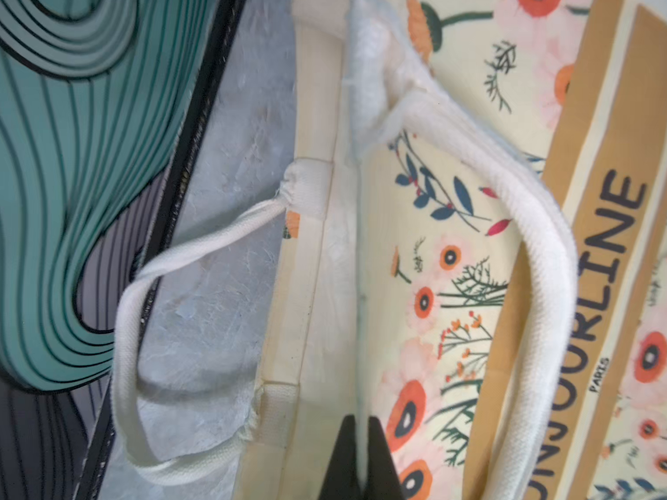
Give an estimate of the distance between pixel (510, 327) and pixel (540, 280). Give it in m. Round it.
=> 0.03 meters
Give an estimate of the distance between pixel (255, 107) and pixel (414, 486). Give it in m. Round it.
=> 0.26 meters
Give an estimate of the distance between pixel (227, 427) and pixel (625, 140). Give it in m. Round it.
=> 0.32 meters
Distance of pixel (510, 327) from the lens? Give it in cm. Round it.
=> 13 centimeters
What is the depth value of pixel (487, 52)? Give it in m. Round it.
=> 0.11 meters
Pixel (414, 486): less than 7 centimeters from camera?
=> No
